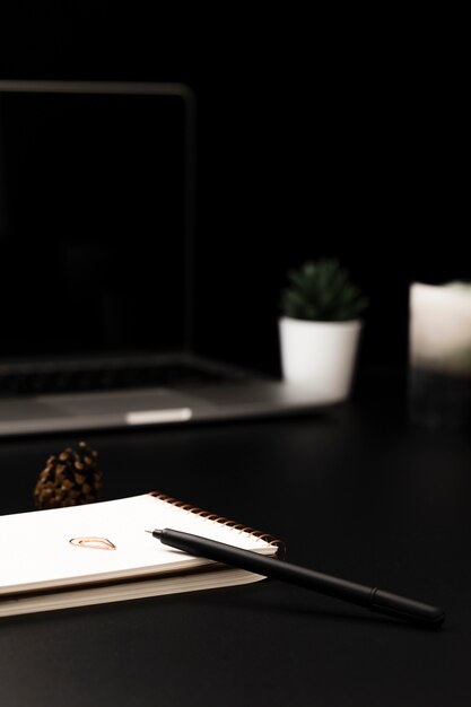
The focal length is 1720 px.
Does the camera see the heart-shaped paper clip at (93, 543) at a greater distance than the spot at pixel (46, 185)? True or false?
false
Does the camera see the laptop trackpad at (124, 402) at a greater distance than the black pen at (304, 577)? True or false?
true
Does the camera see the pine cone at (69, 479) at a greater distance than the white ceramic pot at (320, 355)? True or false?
false
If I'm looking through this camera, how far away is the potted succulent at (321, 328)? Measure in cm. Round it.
129
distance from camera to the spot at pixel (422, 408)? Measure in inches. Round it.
49
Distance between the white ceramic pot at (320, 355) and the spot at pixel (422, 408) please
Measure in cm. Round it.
9
